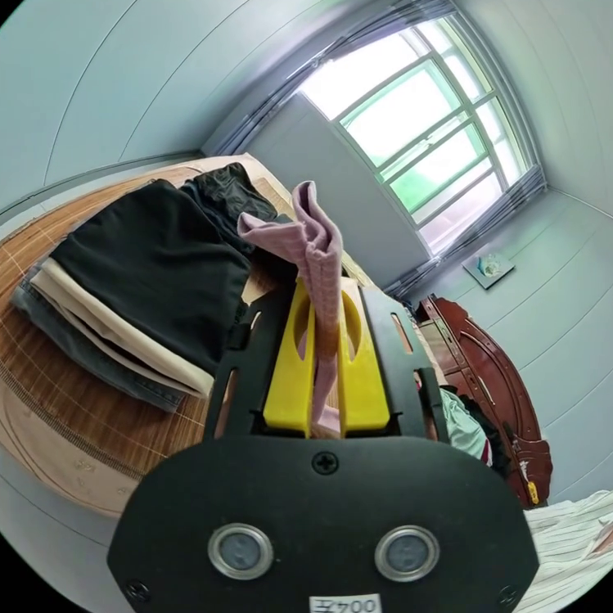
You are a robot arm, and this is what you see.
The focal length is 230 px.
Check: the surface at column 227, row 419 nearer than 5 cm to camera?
no
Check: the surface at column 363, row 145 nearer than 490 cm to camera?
yes
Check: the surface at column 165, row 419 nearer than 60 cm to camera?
yes
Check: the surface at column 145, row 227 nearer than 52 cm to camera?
yes
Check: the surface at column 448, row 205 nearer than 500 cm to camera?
yes
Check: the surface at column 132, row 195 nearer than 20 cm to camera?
no
